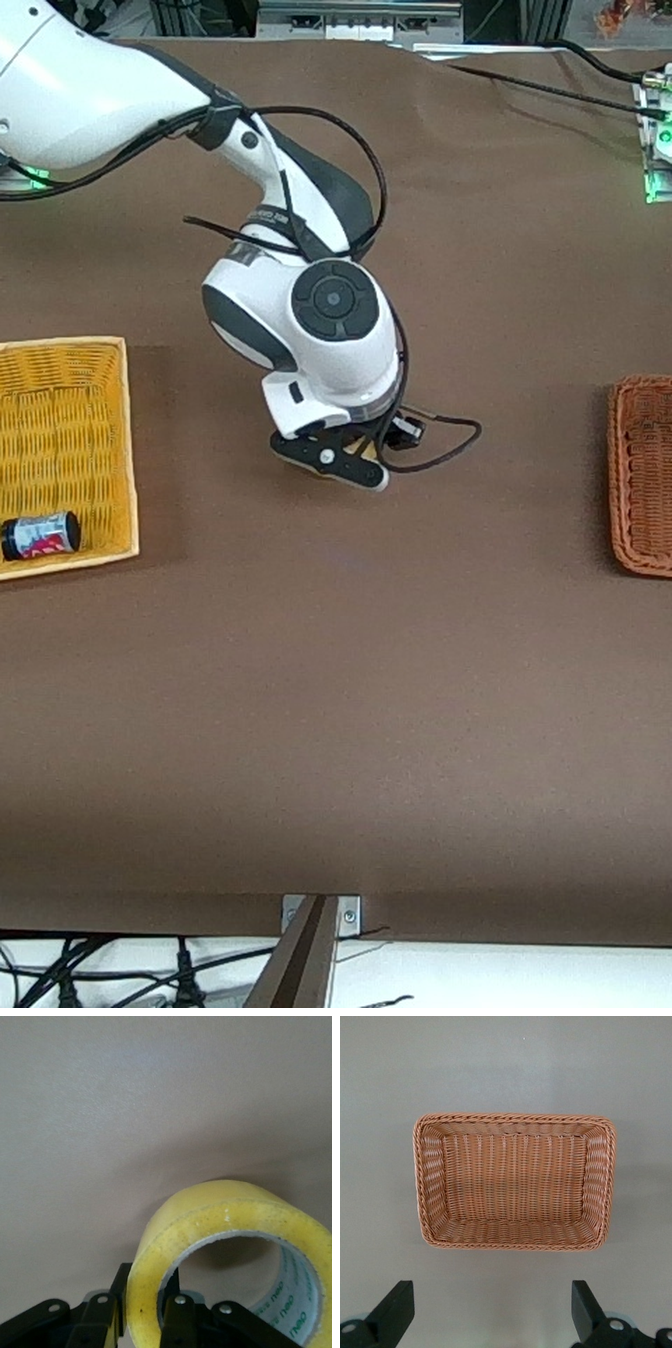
Question: Need to know: does aligning with the brown basket at (x=425, y=1182) require a leftward move of the jaws? Yes or no?
Answer: yes

Question: Along the approach axis only, how far from the fingertips to the brown basket at (x=425, y=1182)?
Answer: approximately 31.8 centimetres

